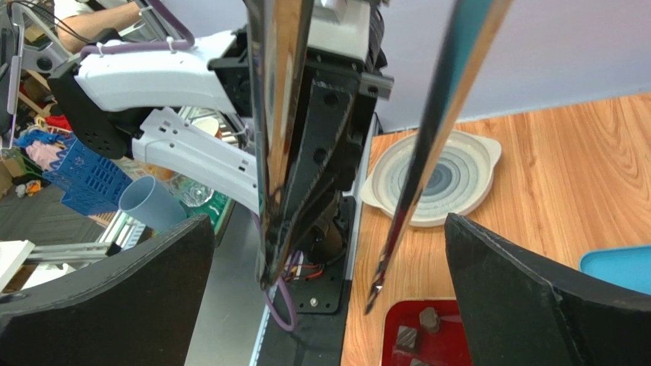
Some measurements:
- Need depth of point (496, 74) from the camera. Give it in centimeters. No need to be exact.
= 66
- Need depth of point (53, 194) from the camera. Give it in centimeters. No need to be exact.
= 278
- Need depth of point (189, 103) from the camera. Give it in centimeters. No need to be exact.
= 37
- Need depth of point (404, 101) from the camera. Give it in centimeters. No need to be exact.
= 74
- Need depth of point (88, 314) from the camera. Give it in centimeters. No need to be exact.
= 7
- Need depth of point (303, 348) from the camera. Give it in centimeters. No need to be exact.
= 52
